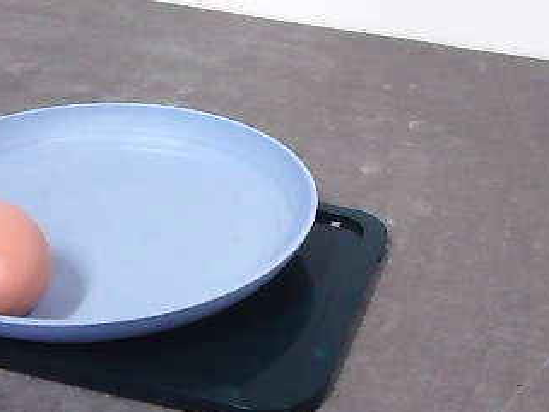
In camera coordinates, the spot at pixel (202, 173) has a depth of 427 mm.
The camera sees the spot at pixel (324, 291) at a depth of 353 mm.
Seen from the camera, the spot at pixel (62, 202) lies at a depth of 403 mm.
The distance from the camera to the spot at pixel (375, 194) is 446 mm.
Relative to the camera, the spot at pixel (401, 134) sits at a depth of 522 mm.
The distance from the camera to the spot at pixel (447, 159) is 493 mm.
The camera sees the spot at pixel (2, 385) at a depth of 300 mm.
